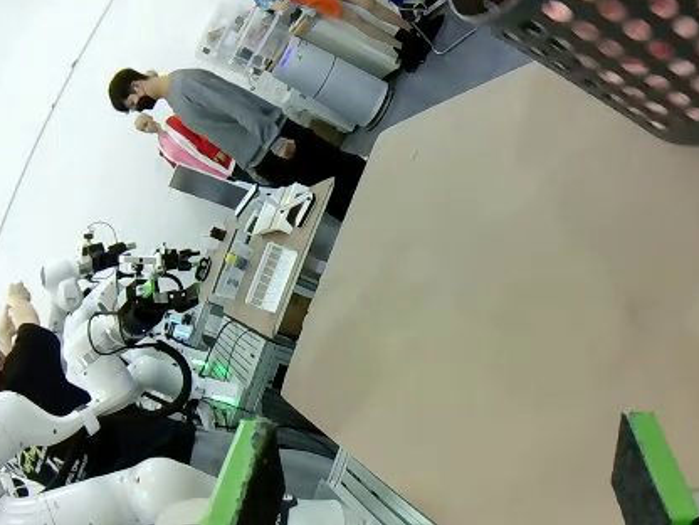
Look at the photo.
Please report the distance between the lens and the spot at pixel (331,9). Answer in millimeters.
The spot at pixel (331,9) sits about 3834 mm away.
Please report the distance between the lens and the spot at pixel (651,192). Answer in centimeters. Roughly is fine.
The spot at pixel (651,192) sits about 50 cm away.
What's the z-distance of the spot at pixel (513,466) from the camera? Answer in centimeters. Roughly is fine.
52 cm.
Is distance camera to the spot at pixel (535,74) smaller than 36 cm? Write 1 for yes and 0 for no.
0
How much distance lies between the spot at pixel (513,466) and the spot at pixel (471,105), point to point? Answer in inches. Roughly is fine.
23 in
